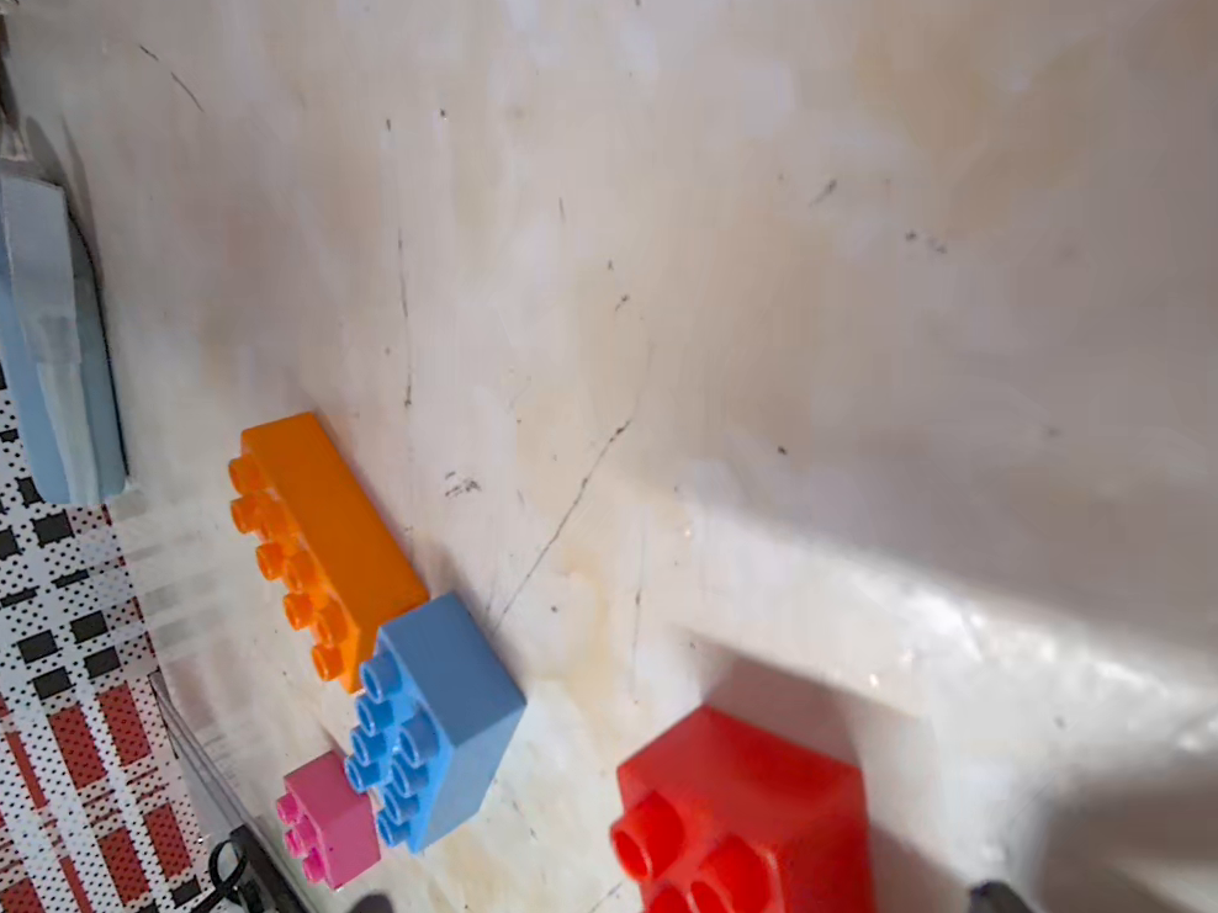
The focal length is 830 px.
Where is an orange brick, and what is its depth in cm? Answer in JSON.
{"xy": [329, 547], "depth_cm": 20.6}
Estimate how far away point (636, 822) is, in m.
0.12
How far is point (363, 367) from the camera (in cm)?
19.8
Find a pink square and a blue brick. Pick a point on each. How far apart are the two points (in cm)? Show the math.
Pink square: pixel (329, 819), depth ≈ 29.7 cm
Blue brick: pixel (437, 691), depth ≈ 18.1 cm
Offset in the image plane ≈ 9.9 cm
Depth offset = 29.7 − 18.1 = 11.6 cm
Distance = √(offset in the image plane² + depth offset²) = √(9.9² + 11.6²) = 15.3 cm
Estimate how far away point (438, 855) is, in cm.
26.7
